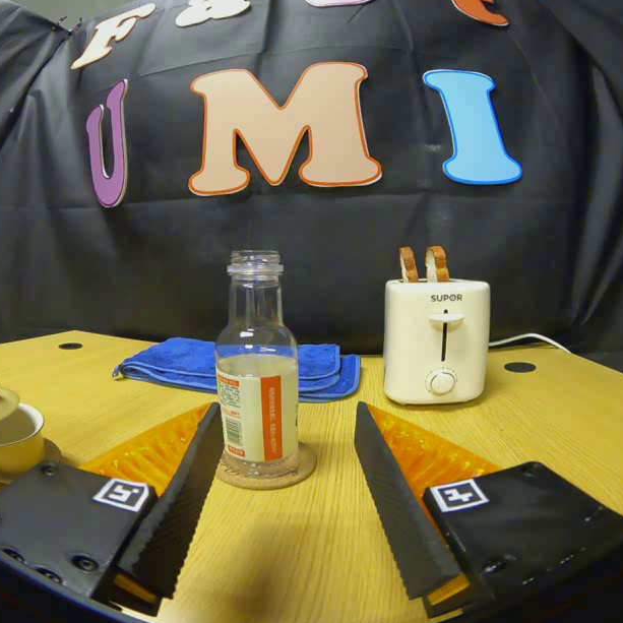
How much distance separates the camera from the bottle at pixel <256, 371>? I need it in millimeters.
211 millimeters
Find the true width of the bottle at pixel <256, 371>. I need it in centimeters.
5.8 centimeters
